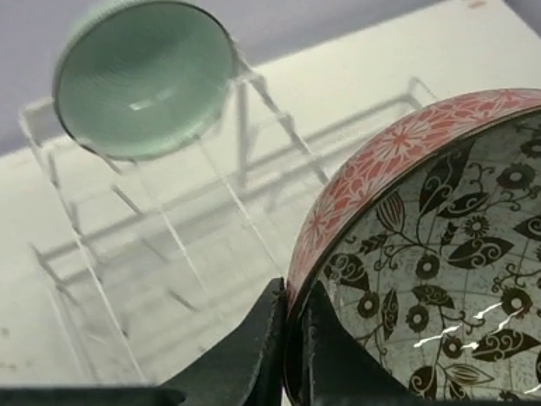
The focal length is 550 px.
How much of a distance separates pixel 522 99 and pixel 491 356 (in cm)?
9.7

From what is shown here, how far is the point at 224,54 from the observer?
13.91 inches

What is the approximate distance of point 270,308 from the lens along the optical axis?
0.120 m

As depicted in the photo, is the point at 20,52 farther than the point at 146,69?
Yes

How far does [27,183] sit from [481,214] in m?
0.577

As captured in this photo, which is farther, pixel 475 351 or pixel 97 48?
pixel 97 48

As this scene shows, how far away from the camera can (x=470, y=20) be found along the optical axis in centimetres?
79.9

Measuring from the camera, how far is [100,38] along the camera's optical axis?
325 millimetres

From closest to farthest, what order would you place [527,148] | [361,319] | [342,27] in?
[527,148], [361,319], [342,27]

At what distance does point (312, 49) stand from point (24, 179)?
0.396 m

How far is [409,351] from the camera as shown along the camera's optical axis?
17.7 cm

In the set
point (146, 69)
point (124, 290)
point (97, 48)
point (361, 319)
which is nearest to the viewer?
point (361, 319)

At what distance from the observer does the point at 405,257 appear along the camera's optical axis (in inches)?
6.85

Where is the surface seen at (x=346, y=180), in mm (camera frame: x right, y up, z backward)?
(18, 5, -126)

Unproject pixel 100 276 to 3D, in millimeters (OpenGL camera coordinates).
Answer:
(-173, -76, -577)

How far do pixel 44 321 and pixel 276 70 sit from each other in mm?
410

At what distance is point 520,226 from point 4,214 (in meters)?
0.577

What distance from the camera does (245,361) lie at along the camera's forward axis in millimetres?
89

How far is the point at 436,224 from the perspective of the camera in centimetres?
17.1

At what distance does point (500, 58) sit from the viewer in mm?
759

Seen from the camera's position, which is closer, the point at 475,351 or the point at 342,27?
the point at 475,351

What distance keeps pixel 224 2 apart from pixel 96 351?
16.14 inches

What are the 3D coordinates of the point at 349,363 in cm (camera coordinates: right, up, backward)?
(1.2, -2.5, -8.4)
